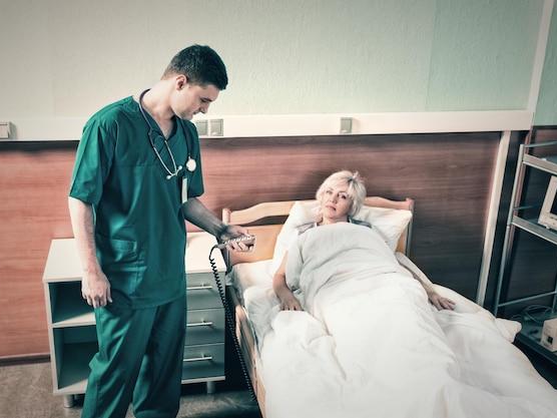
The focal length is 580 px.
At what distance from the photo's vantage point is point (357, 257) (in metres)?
2.41

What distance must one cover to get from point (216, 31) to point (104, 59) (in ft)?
1.60

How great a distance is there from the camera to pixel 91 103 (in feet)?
8.04

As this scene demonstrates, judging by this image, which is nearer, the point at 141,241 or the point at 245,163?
the point at 141,241

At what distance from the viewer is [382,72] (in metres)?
2.72

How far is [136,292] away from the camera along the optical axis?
1966 mm

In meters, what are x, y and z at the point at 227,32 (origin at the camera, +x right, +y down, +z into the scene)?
(-0.22, -0.76, 2.49)

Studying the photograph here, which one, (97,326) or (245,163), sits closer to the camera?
(97,326)

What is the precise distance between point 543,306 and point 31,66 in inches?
116

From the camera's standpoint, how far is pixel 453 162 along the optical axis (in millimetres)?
2968

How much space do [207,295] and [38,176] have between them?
0.90 m

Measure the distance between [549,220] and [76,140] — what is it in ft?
7.28

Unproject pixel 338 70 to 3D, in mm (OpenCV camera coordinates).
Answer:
(273, -634, 2661)

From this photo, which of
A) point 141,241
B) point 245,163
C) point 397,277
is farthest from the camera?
point 245,163

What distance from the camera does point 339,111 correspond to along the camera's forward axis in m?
2.72

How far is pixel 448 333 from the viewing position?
7.23 ft

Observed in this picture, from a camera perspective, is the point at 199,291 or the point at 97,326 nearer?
the point at 97,326

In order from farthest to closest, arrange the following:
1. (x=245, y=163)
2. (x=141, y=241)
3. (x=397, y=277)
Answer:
(x=245, y=163), (x=397, y=277), (x=141, y=241)

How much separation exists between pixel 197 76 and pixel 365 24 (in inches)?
45.1

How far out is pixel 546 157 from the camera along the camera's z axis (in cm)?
292

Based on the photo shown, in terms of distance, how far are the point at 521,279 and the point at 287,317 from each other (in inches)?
67.5

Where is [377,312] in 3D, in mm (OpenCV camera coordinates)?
(347, 363, 2045)

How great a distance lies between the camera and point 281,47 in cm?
257
